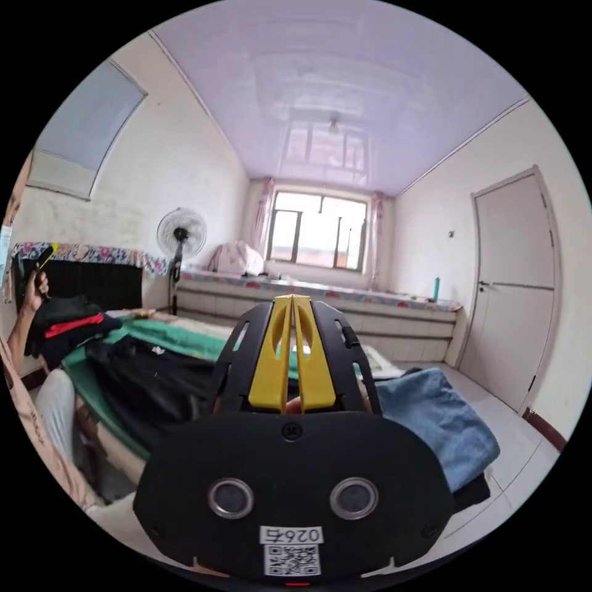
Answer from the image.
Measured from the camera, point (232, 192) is 2.86 meters away.
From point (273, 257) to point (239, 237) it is 0.91 meters.
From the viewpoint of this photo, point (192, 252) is 1.40 meters away.
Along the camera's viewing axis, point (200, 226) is 1.33 meters out.
